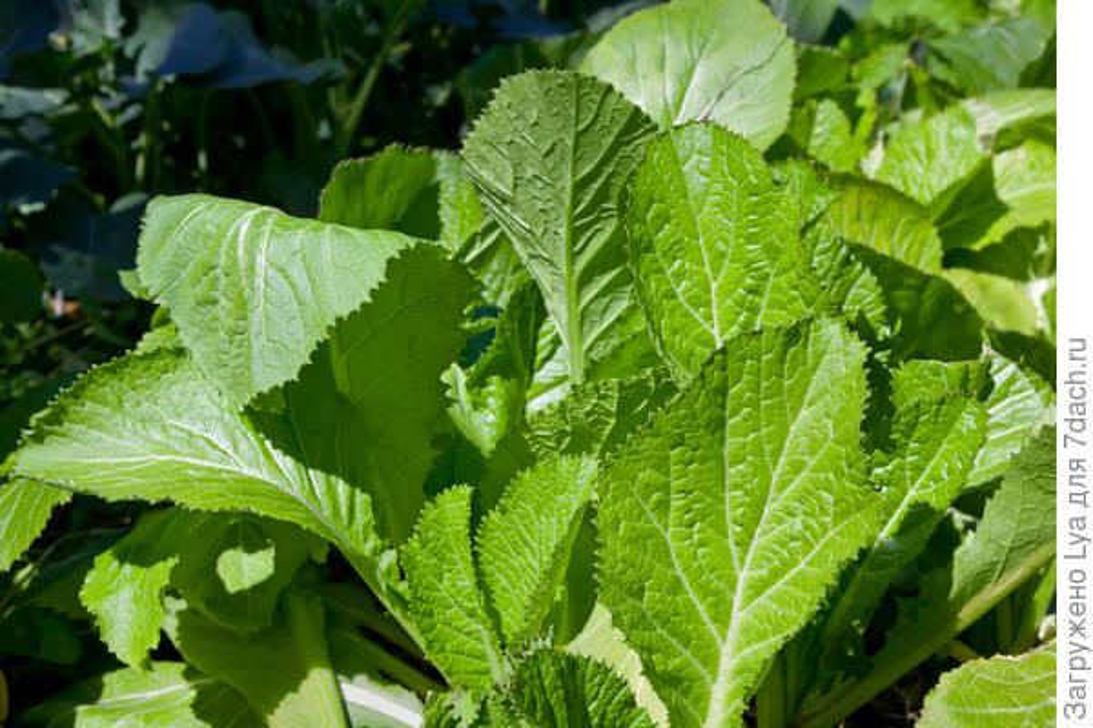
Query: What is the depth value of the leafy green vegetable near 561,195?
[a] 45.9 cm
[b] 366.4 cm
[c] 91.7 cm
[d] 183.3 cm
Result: [c] 91.7 cm
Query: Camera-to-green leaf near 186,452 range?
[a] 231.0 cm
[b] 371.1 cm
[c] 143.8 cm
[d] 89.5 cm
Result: [d] 89.5 cm
